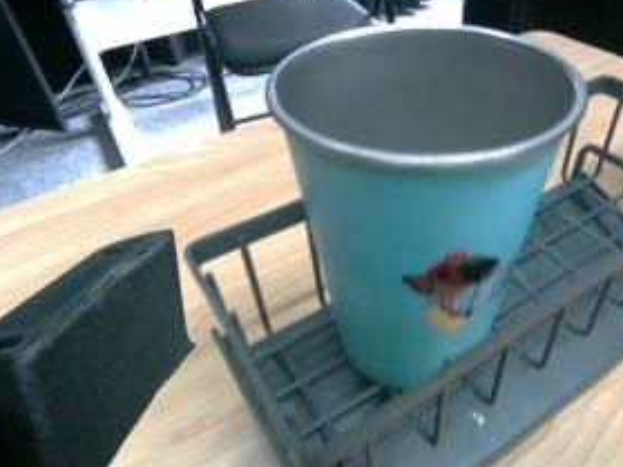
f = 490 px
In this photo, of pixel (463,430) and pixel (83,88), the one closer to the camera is pixel (463,430).
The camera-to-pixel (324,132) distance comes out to 162 mm.
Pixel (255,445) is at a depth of 224 mm.
